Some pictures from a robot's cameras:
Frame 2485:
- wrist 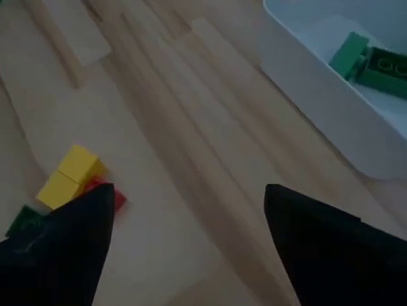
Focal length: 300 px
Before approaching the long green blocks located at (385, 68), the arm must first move 19.9 centimeters right and 2.3 centimeters up.
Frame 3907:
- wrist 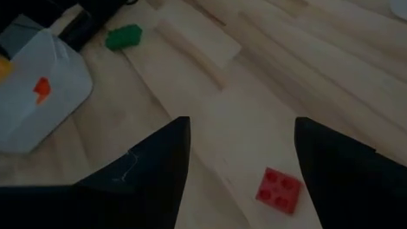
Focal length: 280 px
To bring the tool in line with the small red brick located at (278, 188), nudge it right.
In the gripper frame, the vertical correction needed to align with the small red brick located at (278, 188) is 12.7 centimeters down.
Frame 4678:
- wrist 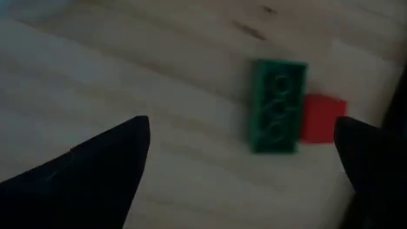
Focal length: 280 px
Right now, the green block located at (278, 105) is 9.0 centimeters from the gripper tips.
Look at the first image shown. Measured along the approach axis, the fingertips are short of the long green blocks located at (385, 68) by 19.7 centimeters.
